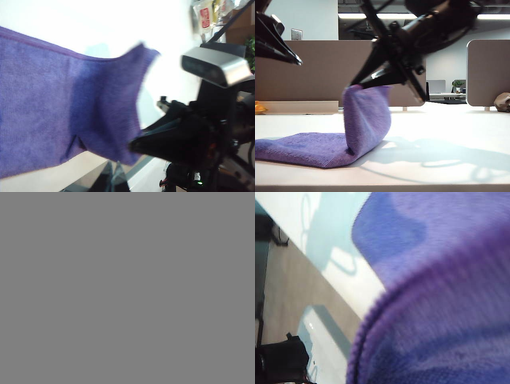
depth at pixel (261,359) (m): 0.380
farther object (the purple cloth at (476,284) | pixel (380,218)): pixel (380,218)
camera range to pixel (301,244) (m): 0.412
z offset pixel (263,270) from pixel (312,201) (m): 2.899
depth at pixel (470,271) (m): 0.174
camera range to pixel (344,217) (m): 0.306
